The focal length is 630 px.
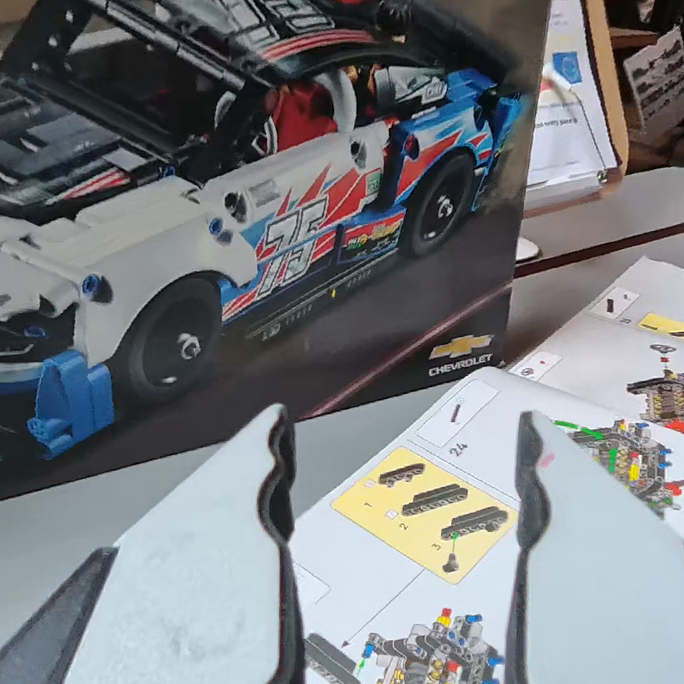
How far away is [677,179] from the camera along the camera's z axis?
2.643ft

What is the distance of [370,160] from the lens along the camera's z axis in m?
0.320

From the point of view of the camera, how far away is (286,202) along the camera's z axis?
31.2cm

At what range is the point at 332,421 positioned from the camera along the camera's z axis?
362 mm

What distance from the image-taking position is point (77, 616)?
7.9 centimetres

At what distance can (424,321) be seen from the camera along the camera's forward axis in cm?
37.0

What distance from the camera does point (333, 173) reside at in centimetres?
31.5

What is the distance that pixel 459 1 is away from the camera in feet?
1.003
